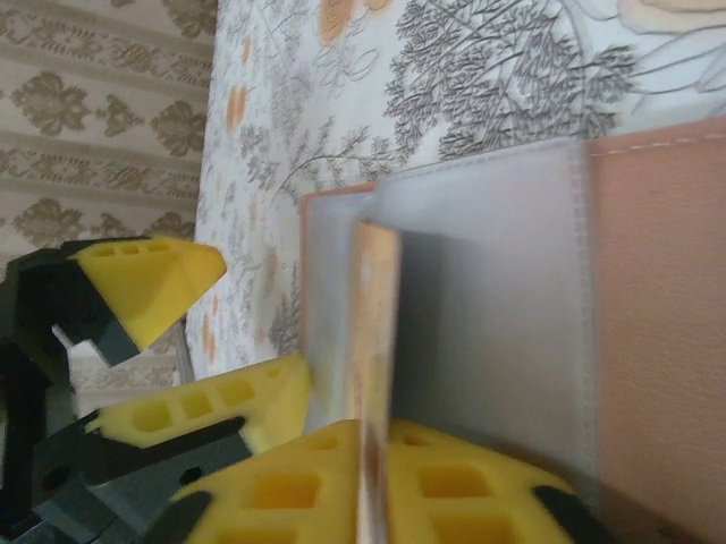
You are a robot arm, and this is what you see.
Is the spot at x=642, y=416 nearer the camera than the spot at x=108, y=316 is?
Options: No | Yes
Yes
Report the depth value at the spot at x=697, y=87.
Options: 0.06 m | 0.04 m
0.06 m
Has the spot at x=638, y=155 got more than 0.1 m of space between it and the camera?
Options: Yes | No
No
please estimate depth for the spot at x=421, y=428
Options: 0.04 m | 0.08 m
0.08 m
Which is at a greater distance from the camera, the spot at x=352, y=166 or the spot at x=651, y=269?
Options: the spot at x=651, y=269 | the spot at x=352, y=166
the spot at x=352, y=166
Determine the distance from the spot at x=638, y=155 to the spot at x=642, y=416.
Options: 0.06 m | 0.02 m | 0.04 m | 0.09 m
0.04 m
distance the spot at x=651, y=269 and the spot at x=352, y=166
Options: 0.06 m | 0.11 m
0.11 m
